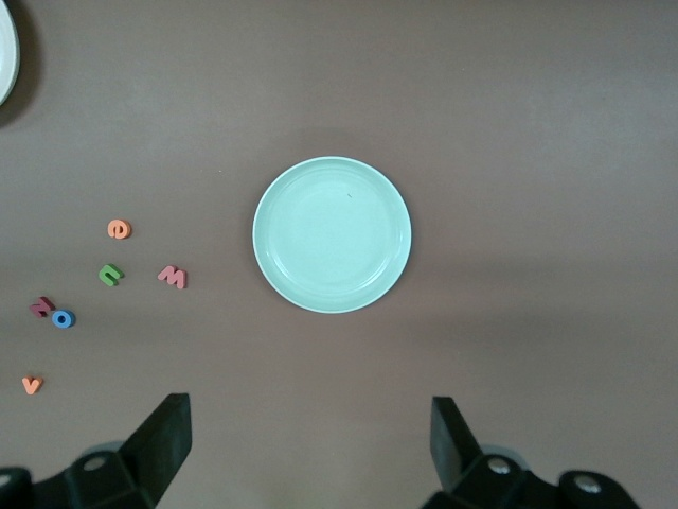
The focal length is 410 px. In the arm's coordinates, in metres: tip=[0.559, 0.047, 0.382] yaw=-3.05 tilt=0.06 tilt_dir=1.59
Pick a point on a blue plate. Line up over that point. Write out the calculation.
Blue plate: at (333, 230)
Where the gripper would land: (331, 251)
Gap right in the image ~ 0.003 m
Gap up in the image ~ 0.028 m
Image right, in the arm's axes = (cos(yaw), sin(yaw)) = (cos(-3.05), sin(-3.05)) = (-0.996, -0.091)
Image up, in the arm's axes = (-sin(yaw), cos(yaw)) = (0.091, -0.996)
Move = gap right * image right + gap up * image up = 0.003 * (-0.996, -0.091) + 0.028 * (0.091, -0.996) = (0.000, -0.028) m
Goal = tip + move = (0.559, 0.047) + (0.000, -0.028) = (0.559, 0.019) m
Length of the move = sqrt(0.000**2 + (-0.028)**2) = 0.028 m
Lined up to begin with (within 0.02 m)? 0.028 >= 0.02, so no
